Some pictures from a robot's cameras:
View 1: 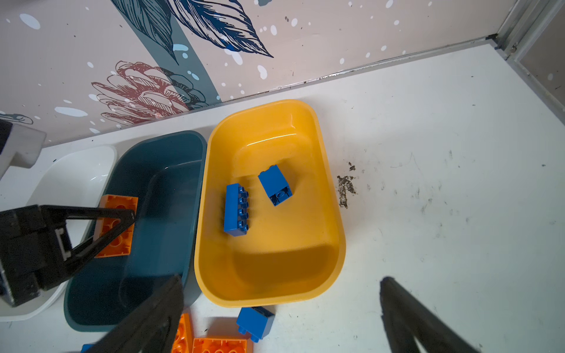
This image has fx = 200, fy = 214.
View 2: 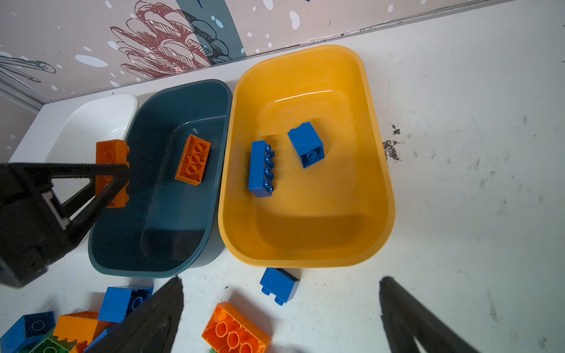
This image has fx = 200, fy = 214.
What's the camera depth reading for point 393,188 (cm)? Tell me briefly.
Roughly 22.9 centimetres from the viewpoint.

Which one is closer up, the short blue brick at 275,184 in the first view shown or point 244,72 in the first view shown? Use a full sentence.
The short blue brick at 275,184 in the first view shown is the nearer one.

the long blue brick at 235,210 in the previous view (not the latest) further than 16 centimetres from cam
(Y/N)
Y

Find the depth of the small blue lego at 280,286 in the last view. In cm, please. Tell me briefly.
Looks like 19.4 centimetres.

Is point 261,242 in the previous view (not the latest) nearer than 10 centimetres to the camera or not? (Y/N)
N

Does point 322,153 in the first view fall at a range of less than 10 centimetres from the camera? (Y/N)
N

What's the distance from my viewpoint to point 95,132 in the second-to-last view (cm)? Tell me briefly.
Approximately 53.2 centimetres.

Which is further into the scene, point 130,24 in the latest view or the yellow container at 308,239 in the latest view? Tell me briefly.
Looks like point 130,24 in the latest view.

